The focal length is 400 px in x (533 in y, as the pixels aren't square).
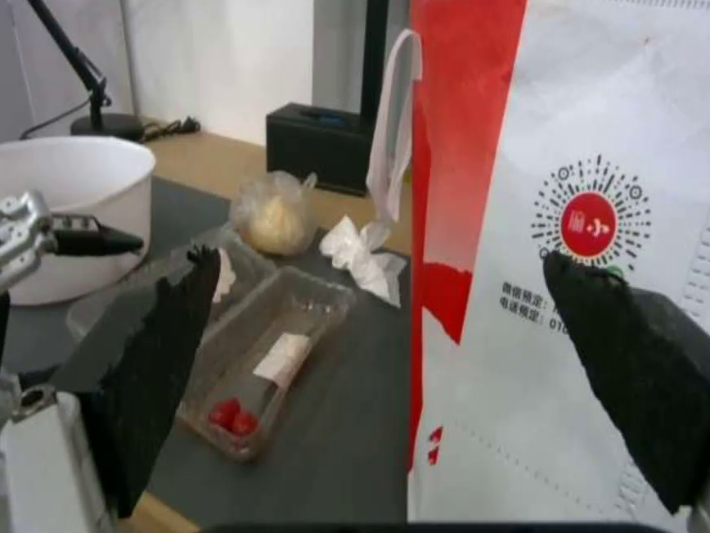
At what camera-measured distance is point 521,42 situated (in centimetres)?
17.7

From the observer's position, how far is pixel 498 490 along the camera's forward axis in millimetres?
223

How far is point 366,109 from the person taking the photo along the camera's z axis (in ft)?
3.131

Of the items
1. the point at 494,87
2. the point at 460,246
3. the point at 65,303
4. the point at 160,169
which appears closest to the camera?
the point at 494,87

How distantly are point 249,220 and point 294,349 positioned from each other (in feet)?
0.681

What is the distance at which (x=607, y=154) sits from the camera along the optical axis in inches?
6.67

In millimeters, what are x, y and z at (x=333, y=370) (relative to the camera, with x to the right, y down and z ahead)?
(-22, 78, 403)

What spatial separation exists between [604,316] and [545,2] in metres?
0.120

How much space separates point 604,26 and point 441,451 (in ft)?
0.606

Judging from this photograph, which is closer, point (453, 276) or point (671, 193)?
point (671, 193)

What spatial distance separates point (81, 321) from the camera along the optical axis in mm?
402

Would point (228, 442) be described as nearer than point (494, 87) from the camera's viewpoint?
No

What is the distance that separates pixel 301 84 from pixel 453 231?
756 mm

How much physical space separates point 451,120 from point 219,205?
21.25 inches

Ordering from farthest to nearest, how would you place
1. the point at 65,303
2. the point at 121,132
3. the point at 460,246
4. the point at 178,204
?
1. the point at 121,132
2. the point at 178,204
3. the point at 65,303
4. the point at 460,246

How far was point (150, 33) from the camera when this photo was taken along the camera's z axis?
1.015 metres

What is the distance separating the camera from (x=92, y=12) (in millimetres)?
1002

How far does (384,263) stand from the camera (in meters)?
0.543

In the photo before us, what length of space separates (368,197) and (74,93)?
3.120 feet

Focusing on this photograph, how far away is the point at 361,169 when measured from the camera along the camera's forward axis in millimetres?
748

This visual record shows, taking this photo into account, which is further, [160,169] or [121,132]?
[121,132]

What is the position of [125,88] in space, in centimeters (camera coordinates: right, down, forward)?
(-61.5, -35.9, 105.4)

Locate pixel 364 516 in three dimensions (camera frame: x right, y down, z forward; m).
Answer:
(0.007, 0.137, 0.293)
